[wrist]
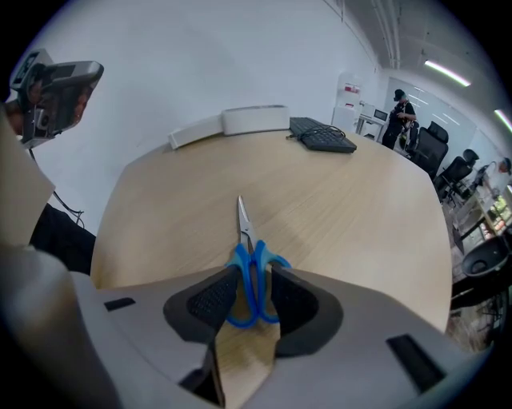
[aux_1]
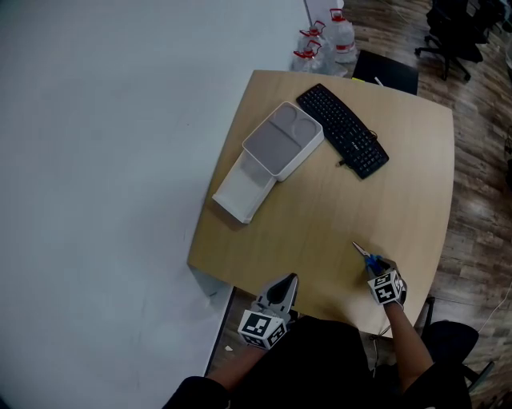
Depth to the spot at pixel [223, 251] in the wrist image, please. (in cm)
12.4
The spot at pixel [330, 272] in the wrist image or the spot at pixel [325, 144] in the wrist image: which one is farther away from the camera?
spot at pixel [325, 144] in the wrist image
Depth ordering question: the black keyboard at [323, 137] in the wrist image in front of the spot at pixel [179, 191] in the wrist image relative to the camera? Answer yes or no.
No.
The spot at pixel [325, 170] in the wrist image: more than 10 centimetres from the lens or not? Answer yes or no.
Yes.
